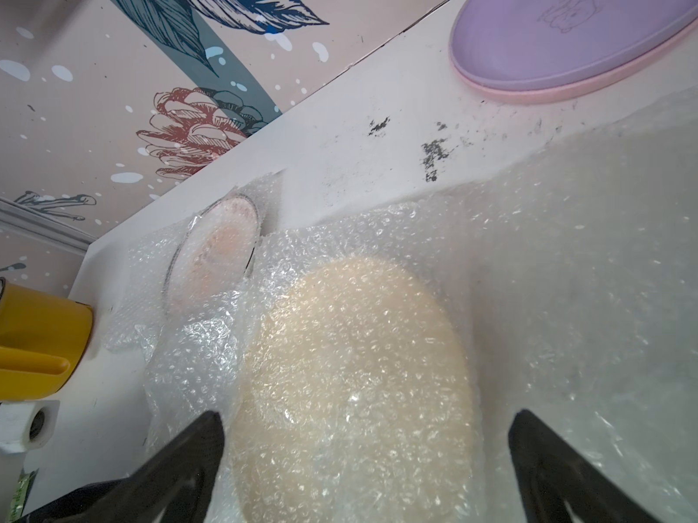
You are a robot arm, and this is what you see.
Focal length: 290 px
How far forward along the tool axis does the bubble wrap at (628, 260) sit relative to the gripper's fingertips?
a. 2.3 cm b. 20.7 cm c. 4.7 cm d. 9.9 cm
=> d.
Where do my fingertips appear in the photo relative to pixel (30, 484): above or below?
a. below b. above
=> b.
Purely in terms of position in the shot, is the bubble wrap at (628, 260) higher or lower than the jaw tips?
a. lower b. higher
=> b.
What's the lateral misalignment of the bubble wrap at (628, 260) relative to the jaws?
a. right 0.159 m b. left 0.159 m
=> a.
